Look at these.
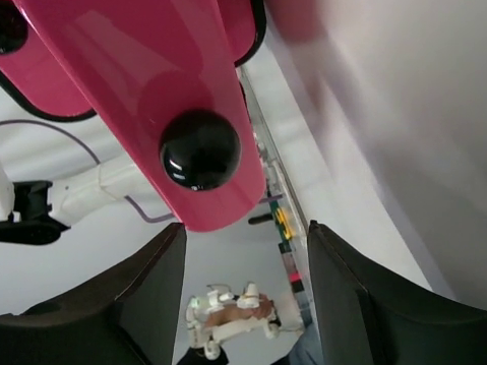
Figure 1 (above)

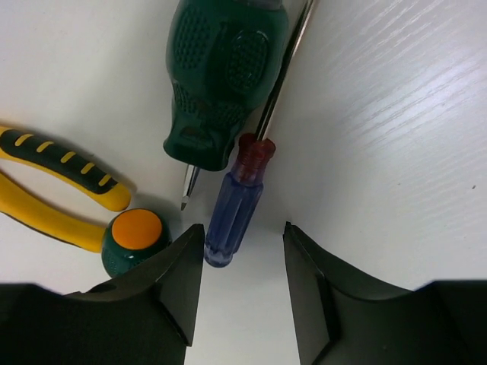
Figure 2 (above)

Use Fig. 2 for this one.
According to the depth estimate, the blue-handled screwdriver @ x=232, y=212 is 131 mm from the camera.
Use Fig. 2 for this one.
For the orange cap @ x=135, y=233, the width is 22 mm.
